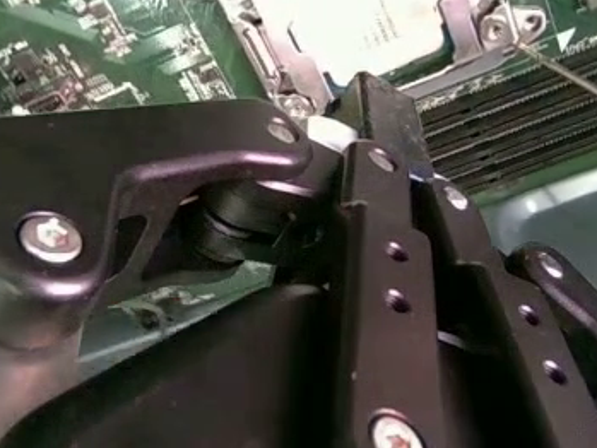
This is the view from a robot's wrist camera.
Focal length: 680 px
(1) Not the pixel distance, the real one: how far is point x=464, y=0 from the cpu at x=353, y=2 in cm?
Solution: 3.5 cm.
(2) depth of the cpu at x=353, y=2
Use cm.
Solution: 20.4 cm.
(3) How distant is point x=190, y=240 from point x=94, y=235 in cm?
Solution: 3.7 cm.
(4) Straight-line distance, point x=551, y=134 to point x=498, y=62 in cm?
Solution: 3.5 cm.
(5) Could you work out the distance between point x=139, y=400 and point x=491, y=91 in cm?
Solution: 18.9 cm.
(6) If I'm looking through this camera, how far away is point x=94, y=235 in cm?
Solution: 7.7 cm.
